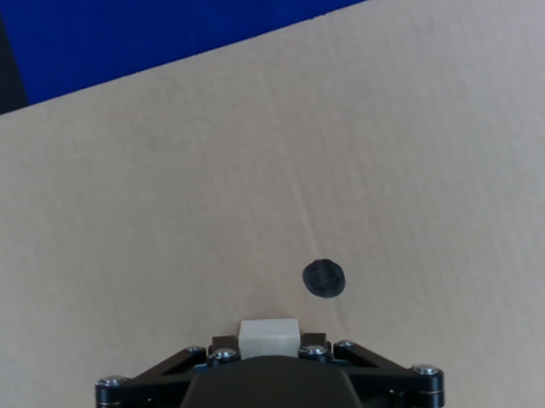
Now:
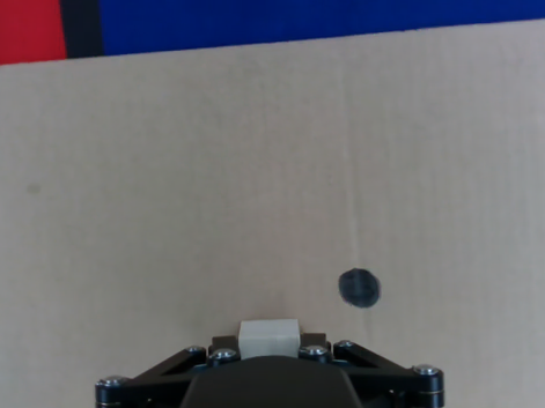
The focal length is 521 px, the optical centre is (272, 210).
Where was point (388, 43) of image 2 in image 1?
[301, 34]
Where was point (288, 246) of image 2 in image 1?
[246, 252]
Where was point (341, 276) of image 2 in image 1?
[305, 270]
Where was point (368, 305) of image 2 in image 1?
[335, 294]
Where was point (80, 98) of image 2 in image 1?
[13, 151]
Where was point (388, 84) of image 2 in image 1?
[309, 74]
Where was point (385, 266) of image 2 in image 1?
[346, 253]
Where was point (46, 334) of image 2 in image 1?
[30, 386]
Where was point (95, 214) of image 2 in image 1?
[52, 260]
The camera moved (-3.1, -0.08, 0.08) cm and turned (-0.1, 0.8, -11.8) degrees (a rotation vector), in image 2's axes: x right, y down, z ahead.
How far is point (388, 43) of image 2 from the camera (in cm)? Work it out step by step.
Match in image 1: (301, 34)
Lens distortion: small
Without the rotation = (301, 34) rotated by (0.1, -0.8, 11.8) degrees = (329, 42)
Disparity in x = 329 - 388 = -59 px
Pixels from centre = 329 - 272 = 57 px
Depth = (focal length · move right - pixels from centre · move ahead) / disparity = (521 · (-3.1) - 57 · 0.08) / (-59) = (-1615.1 - 4.56) / (-59) = -1619.66 / (-59) = 27.5 cm
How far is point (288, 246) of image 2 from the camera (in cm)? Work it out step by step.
Match in image 1: (246, 252)
Lens distortion: small
Without the rotation = (246, 252) rotated by (0.1, -0.8, 11.8) degrees = (231, 244)
Disparity in x = 231 - 288 = -57 px
Pixels from centre = 231 - 272 = -41 px
Depth = (focal length · move right - pixels from centre · move ahead) / disparity = (521 · (-3.1) - (-41) · 0.08) / (-57) = (-1615.1 - (-3.28)) / (-57) = -1611.82 / (-57) = 28.3 cm
